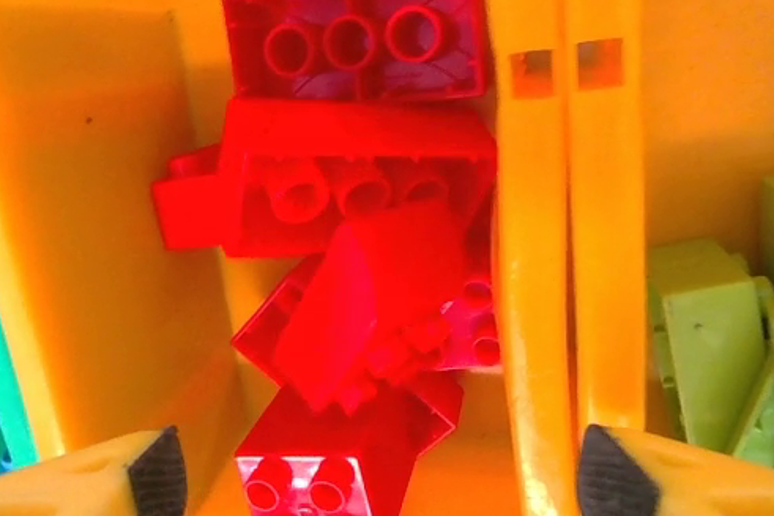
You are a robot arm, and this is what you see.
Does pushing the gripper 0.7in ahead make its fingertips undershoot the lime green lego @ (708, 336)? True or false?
true

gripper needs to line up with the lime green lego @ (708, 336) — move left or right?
right

